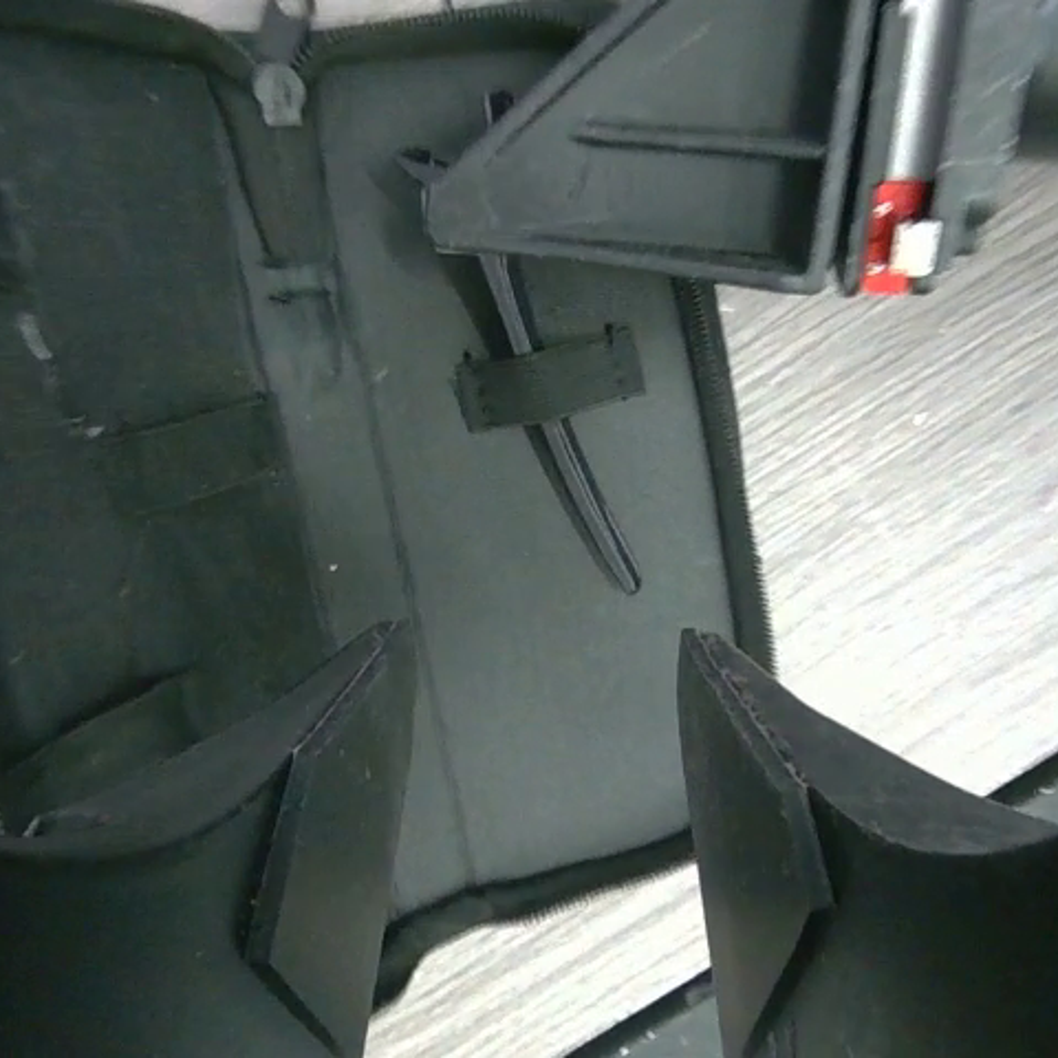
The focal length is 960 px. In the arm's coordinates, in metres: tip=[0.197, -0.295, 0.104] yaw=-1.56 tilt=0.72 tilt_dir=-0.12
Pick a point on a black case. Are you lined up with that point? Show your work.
Black case: at (148, 329)
Spot straight below the gripper: (501, 546)
Error right in the picture ~ -0.071 m
Error up in the picture ~ 0.051 m
Picture right, in the arm's axes = (cos(yaw), sin(yaw)) = (cos(-1.56), sin(-1.56)) = (0.011, -1.000)
Picture up, in the arm's axes = (-sin(yaw), cos(yaw)) = (1.000, 0.011)
Move = error right * picture right + error up * picture up = -0.071 * (0.011, -1.000) + 0.051 * (1.000, 0.011) = (0.050, 0.072) m
Target = tip + move = (0.197, -0.295) + (0.050, 0.072) = (0.247, -0.223) m
Length of the move = sqrt(0.050**2 + 0.072**2) = 0.088 m
Lined up (within 0.02 m)? 0.088 >= 0.02, so no
